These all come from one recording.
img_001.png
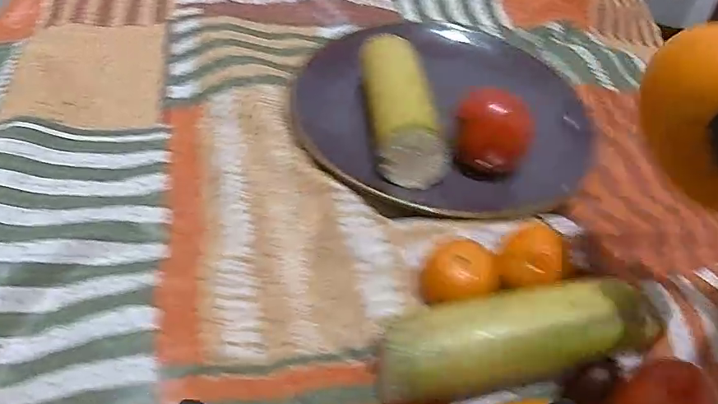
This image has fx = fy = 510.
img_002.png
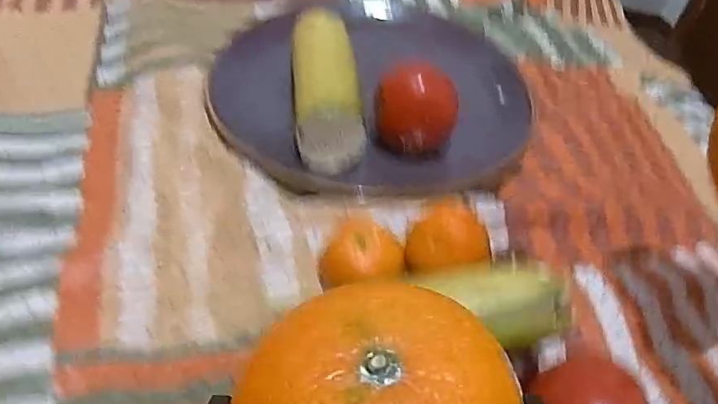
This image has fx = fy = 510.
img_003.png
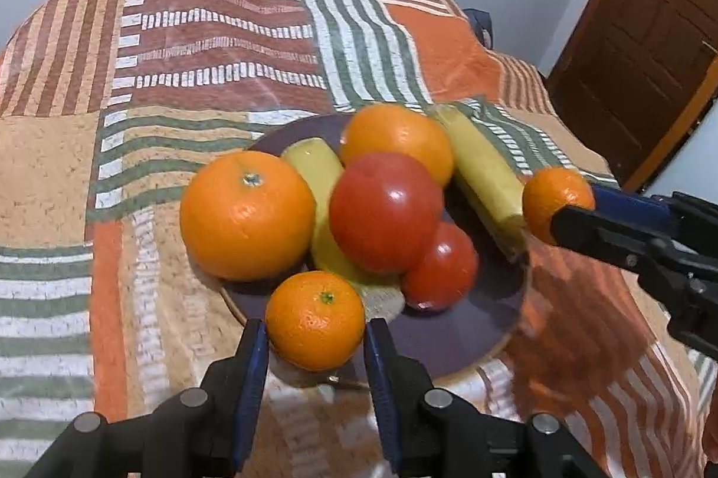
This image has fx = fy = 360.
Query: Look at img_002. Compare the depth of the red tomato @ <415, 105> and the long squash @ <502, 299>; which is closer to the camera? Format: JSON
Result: {"value": "long squash"}
